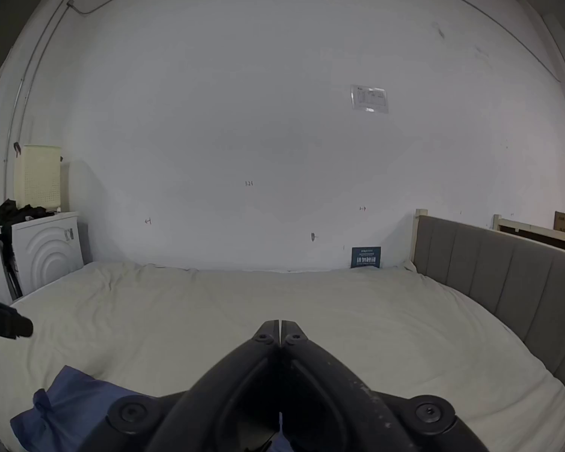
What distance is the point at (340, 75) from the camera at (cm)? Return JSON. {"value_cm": 100.4}
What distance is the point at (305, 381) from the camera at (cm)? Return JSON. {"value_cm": 6.4}
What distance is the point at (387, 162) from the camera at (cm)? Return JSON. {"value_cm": 107.5}
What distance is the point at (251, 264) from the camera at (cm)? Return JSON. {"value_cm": 115.7}
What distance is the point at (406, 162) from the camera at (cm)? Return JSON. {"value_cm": 107.0}
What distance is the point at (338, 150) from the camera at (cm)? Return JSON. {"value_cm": 107.2}
